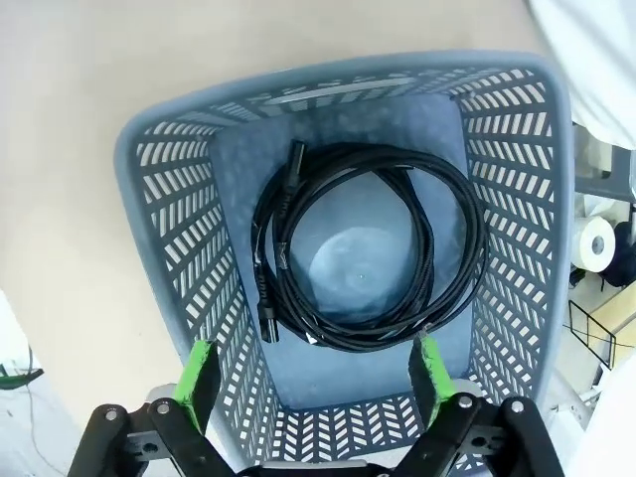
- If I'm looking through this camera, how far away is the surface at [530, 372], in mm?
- approx. 217 mm
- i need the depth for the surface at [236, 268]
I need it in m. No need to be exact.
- approx. 0.29 m
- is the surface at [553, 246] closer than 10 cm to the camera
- no
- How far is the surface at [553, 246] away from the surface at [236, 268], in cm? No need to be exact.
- approx. 23 cm
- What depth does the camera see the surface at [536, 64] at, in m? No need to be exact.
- approx. 0.13 m
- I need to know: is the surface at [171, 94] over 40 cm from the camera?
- no
